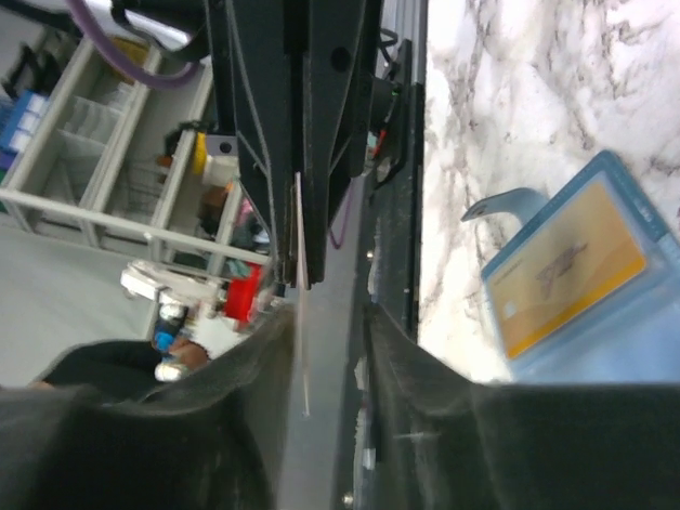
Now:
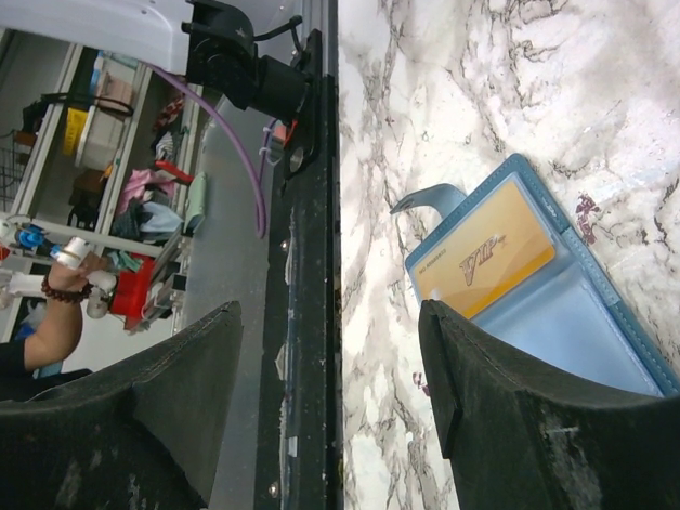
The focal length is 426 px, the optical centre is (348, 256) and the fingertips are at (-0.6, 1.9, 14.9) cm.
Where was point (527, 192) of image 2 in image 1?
[616, 194]
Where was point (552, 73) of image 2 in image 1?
[652, 54]
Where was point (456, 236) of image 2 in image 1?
[534, 245]
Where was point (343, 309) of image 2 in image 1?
[420, 320]
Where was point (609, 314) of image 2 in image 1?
out of view
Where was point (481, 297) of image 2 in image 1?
[557, 313]
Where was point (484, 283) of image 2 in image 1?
[562, 297]
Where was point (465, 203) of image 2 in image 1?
[546, 208]
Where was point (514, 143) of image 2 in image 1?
[605, 139]
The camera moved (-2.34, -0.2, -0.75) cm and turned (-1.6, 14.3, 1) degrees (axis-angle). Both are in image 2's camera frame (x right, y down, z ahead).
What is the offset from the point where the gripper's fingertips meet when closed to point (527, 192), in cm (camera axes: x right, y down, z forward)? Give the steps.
Same point in image 1: (616, 194)
Lens distortion: small
Without the rotation = (616, 194) rotated by (1.6, -14.3, -1) degrees = (485, 186)
Parallax in x = 485 - 527 = -42 px
Pixels from centre = 485 - 348 = 137 px
Depth = (focal length * move right - pixels from centre * move ahead) / parallax = (426 * (-2.34) - 137 * (-0.75)) / (-42) = (-996.84 - (-102.75)) / (-42) = -894.09 / (-42) = 21.3 cm
Right of the camera = (x - centre x) * depth / focal length = (527 - 348) * 21.3 / 426 = 9.0 cm
Down from the camera = (y - centre y) * depth / focal length = (192 - 256) * 21.3 / 426 = -3.2 cm
From the fingertips = (right, down, depth) - fingertips = (9.0, -3.2, 21.3) - (-0.6, 1.9, 14.9) = (9.6, -5.1, 6.4) cm
Would the fingertips close on that exact spot? no
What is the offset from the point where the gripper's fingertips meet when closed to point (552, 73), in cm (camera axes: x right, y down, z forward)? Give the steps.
Same point in image 1: (652, 54)
Lens distortion: small
Without the rotation = (652, 54) rotated by (1.6, -14.3, -1) degrees = (513, 62)
Parallax in x = 513 - 552 = -39 px
Pixels from centre = 513 - 348 = 165 px
Depth = (focal length * move right - pixels from centre * move ahead) / parallax = (426 * (-2.34) - 165 * (-0.75)) / (-39) = (-996.84 - (-123.75)) / (-39) = -873.09 / (-39) = 22.4 cm
Right of the camera: about 10.9 cm
Down from the camera: about -9.8 cm
From the fingertips = (right, down, depth) - fingertips = (10.9, -9.8, 22.4) - (-0.6, 1.9, 14.9) = (11.5, -11.7, 7.5) cm
Would the fingertips close on that exact spot? no
